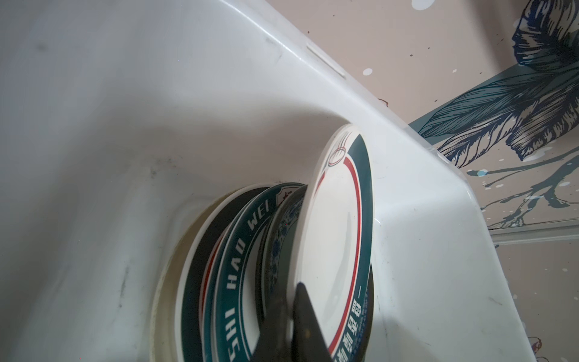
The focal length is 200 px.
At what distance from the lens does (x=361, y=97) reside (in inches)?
5.96

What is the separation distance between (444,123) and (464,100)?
44mm

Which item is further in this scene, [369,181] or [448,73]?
[448,73]

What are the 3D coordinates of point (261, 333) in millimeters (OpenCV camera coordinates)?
(-9, 47, 66)

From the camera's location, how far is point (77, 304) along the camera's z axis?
13.3 centimetres

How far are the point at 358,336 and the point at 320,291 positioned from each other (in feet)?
0.227

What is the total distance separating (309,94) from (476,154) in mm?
432

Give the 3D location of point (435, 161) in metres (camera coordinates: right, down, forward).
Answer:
(0.157, -0.015, 0.216)

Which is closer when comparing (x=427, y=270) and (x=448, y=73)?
(x=448, y=73)

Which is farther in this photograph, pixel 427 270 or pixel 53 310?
pixel 427 270

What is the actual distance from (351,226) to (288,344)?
13.0cm

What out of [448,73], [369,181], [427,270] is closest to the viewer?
[369,181]

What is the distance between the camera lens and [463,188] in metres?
0.265

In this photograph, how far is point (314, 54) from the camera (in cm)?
12.7

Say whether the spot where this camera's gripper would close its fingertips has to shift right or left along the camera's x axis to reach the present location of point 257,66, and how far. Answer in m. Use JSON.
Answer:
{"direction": "left", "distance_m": 0.018}

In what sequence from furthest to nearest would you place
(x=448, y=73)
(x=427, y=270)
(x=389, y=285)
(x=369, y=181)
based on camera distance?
(x=389, y=285) > (x=427, y=270) > (x=448, y=73) > (x=369, y=181)

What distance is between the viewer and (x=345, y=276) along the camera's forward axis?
172mm

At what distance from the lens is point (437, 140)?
0.365 meters

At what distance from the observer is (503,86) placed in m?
0.272

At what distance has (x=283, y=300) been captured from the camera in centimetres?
8.1

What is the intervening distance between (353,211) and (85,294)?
0.679ft

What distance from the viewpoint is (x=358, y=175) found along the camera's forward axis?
18.5 centimetres

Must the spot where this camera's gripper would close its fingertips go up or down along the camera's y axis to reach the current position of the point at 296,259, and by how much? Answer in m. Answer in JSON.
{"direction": "up", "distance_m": 0.018}

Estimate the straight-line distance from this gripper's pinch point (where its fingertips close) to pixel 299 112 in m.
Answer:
0.111

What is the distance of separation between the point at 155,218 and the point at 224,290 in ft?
0.313

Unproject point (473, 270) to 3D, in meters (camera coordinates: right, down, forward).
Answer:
(0.248, 0.118, 0.272)

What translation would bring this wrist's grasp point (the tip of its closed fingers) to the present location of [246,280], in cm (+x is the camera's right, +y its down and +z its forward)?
(-2.6, 1.2, 3.7)
